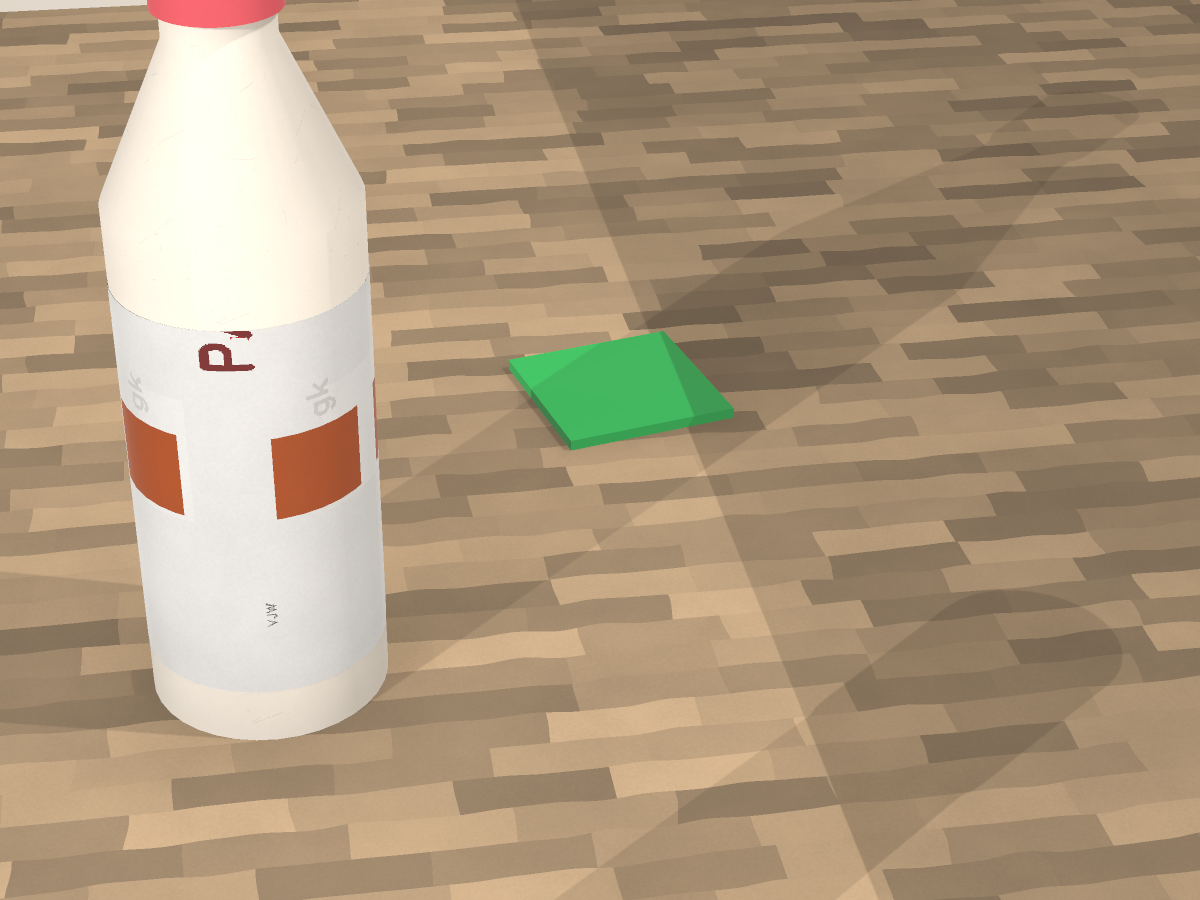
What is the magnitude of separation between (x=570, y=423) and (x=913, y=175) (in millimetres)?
234

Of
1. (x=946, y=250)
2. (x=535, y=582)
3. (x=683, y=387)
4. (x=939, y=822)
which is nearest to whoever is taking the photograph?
(x=939, y=822)

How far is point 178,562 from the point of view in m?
0.532

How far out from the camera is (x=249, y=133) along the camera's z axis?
483 millimetres

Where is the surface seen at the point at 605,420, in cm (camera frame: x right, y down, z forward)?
(0.2, -0.9, 68.4)

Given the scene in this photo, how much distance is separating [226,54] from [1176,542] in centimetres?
31.2

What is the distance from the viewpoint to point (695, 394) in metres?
0.698

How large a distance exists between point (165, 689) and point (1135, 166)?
468mm

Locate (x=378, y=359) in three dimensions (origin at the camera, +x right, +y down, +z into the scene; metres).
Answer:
(-0.072, -0.029, 0.723)

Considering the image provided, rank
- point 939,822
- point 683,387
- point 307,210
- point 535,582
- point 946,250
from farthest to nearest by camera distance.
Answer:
point 946,250 → point 683,387 → point 535,582 → point 939,822 → point 307,210

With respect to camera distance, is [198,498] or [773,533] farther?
[773,533]

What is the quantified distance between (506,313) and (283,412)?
249 mm

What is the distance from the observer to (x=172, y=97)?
1.583ft

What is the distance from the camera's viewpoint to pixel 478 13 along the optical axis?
39.26 inches

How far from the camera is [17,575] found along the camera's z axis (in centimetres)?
61.5

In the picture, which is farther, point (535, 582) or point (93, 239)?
point (93, 239)

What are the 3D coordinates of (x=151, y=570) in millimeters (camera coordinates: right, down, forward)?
(-110, 29, 543)

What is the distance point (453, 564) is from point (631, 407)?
0.097m

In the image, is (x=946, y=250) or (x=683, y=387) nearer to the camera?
(x=683, y=387)

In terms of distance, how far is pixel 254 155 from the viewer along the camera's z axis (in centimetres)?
48.4

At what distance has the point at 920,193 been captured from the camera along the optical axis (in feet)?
2.746

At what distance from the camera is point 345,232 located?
500 millimetres

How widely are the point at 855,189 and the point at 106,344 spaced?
0.288 meters
